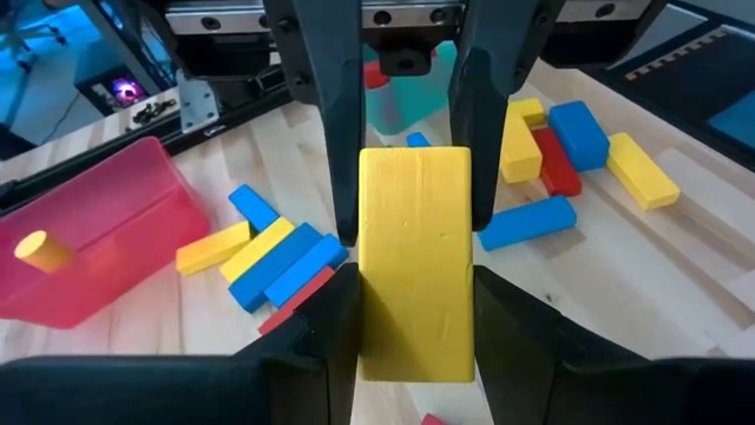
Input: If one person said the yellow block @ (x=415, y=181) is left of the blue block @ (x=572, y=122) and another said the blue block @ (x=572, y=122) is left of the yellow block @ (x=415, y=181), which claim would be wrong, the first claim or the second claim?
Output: the second claim
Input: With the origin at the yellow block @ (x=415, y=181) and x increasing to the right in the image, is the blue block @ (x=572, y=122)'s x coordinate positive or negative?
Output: positive
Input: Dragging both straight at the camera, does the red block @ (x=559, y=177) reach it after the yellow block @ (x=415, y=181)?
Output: yes
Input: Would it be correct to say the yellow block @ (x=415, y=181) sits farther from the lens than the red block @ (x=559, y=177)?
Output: no
